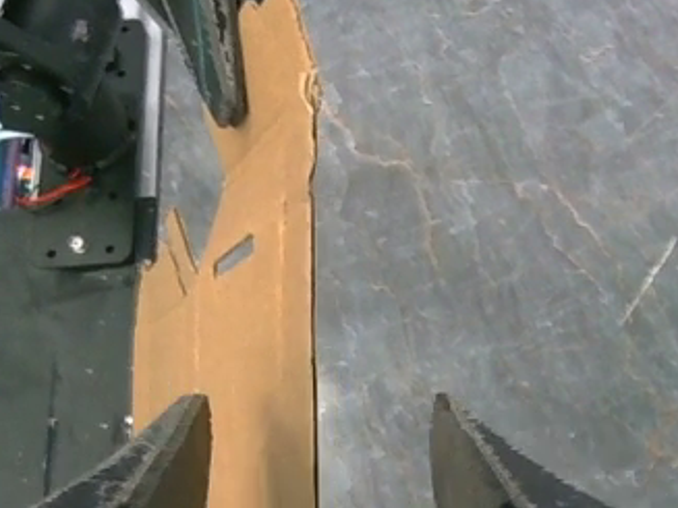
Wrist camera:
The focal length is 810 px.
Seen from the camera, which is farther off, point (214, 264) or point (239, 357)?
My answer is point (214, 264).
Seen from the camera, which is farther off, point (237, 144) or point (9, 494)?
My answer is point (9, 494).
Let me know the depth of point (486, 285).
Roughly 20.1 inches.
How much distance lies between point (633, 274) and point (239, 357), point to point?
Best guess: 15.3 inches.
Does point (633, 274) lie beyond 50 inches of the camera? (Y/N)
N
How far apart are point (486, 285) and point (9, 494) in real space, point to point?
It's about 12.6 inches.
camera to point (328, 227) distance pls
21.2 inches from the camera.
